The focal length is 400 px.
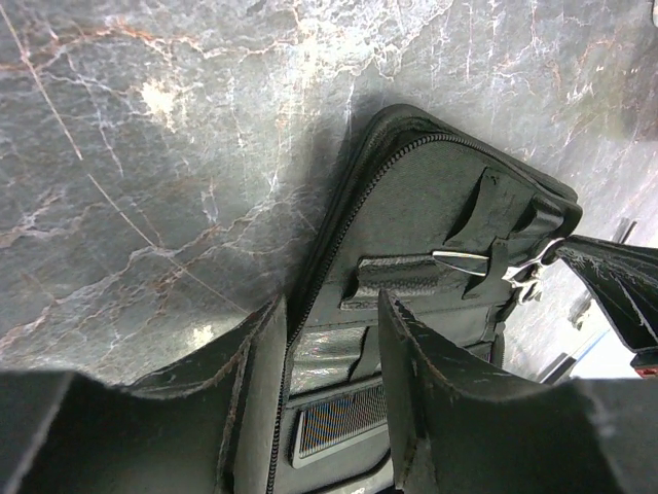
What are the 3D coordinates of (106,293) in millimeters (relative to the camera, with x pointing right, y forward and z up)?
(-61, 108, -12)

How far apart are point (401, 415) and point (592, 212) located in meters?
0.353

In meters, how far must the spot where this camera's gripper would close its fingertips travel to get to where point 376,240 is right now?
0.033

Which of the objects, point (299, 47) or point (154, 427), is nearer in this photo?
point (154, 427)

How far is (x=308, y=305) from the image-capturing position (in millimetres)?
153

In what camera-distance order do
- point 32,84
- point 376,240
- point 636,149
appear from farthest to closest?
point 636,149
point 376,240
point 32,84

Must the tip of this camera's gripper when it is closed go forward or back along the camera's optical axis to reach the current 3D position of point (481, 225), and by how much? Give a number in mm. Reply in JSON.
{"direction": "forward", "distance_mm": 60}

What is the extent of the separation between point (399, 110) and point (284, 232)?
0.059 metres

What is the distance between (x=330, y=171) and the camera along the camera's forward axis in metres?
0.139

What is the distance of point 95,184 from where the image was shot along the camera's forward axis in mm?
94

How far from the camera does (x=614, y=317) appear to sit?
259 mm

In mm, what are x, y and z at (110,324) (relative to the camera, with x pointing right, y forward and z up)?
(-63, 112, -21)

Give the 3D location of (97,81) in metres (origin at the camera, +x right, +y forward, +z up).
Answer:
(-0.051, 0.085, 0.036)

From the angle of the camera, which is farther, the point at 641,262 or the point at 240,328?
the point at 641,262

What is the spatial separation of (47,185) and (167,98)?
0.108ft

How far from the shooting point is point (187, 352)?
135 millimetres

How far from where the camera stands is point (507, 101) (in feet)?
0.623

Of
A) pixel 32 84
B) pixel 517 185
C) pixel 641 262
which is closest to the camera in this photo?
pixel 32 84

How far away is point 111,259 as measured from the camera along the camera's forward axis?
104 millimetres

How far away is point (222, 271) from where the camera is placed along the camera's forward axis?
129mm

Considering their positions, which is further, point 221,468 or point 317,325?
point 317,325

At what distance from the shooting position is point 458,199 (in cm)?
18.5

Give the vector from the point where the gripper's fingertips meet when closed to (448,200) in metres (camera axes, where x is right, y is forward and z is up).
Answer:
(0.053, 0.031, 0.040)

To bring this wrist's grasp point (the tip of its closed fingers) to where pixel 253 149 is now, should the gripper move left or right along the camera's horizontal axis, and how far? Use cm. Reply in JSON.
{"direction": "left", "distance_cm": 2.2}

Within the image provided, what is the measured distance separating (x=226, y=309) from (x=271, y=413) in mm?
41

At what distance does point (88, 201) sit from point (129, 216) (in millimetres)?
10

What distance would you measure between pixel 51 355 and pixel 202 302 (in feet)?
0.136
